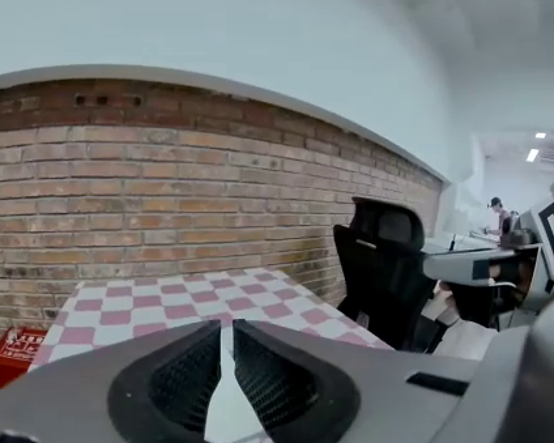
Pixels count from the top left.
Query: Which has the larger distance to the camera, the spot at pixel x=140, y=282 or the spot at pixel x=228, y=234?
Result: The spot at pixel x=228, y=234 sits farther back.
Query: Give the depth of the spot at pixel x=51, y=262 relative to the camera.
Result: Approximately 15.0 inches.
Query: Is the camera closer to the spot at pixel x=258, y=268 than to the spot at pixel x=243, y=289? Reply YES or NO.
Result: NO
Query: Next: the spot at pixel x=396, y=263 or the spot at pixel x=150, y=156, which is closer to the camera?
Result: The spot at pixel x=150, y=156 is closest.
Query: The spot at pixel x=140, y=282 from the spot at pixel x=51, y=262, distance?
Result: They're about 13.1 inches apart.
